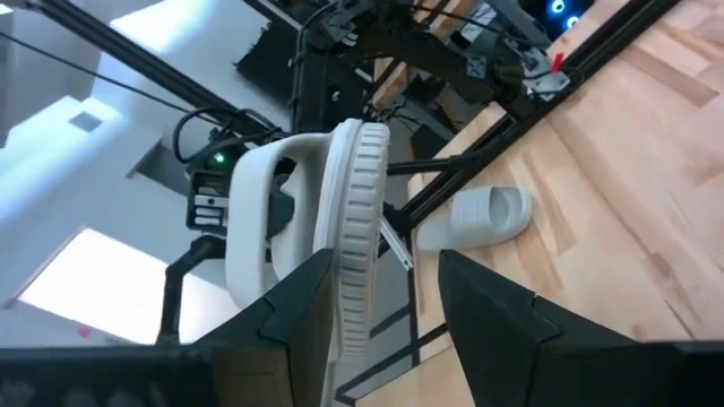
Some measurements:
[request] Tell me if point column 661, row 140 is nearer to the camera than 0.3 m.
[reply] No.
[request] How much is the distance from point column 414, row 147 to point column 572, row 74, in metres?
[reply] Approximately 1.467 m.
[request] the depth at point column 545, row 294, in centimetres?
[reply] Approximately 49.4 cm.
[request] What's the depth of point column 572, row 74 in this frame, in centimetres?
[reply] Approximately 64.6 cm.
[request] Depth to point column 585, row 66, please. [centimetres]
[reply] Approximately 63.4 cm.
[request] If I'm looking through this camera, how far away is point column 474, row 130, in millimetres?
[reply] Approximately 852 mm.
